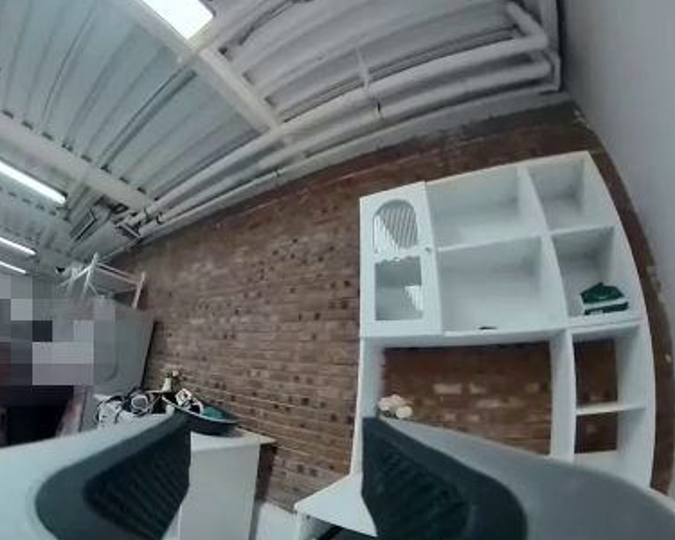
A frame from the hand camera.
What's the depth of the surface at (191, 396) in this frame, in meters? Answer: ~1.363 m
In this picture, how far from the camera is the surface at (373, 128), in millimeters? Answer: ~1770 mm
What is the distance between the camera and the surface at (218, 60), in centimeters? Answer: ~147.9 cm
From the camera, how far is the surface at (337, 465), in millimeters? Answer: ~1222 mm
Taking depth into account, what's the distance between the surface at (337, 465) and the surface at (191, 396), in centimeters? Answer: ~91.7 cm
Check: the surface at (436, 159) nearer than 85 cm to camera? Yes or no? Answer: no
